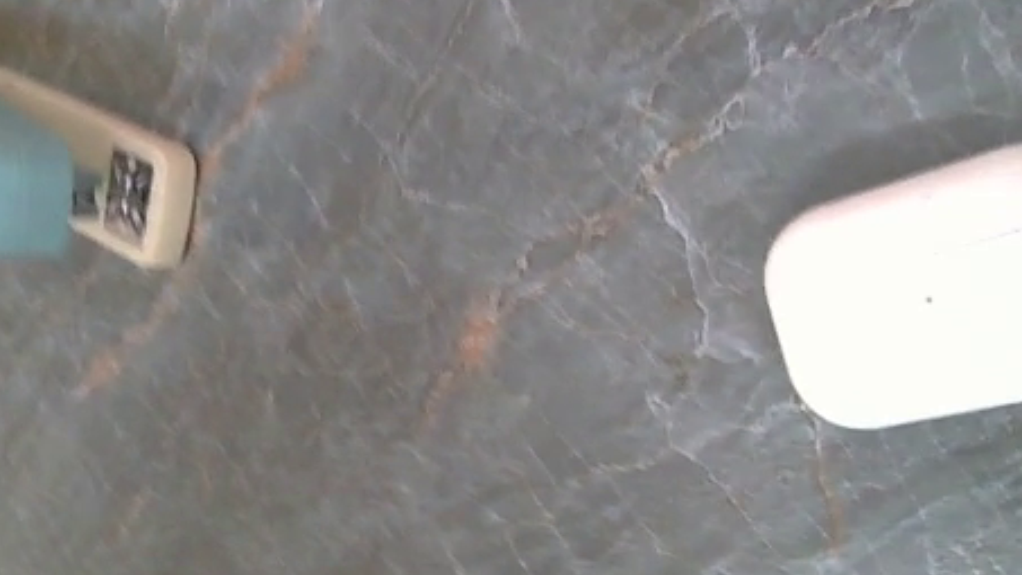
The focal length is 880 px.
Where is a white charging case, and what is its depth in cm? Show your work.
Position in the image: (968, 285)
Edges: (920, 174), (985, 406)
Size in pixels = √((985 - 920)² + (406 - 174)²) = 241 px
Real size ≈ 4.4 cm
Depth = focal length · real size / size in pixels = 880 · 4.4 / 241 = 16.1 cm
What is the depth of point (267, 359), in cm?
27.6
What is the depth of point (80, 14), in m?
0.30
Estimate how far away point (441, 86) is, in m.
0.23
